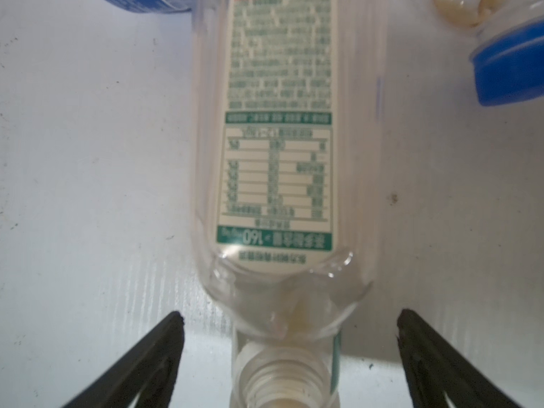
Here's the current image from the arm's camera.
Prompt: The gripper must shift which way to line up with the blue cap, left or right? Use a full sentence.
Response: With the gripper as reference, the blue cap sits to the right.

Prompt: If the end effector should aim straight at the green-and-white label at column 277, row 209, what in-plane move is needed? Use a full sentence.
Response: The planar move that aligns the end effector with the green-and-white label at column 277, row 209 is 0.4 centimeters left and 5.4 centimeters up.

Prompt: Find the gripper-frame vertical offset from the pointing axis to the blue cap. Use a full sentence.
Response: Seen from the wrist camera, the blue cap sits off the gripper axis vertically, at 8.9 centimeters up.

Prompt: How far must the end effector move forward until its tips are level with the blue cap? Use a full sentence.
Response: Only counting the approach direction, the blue cap is forward of the fingertip plane by 2.7 centimeters.

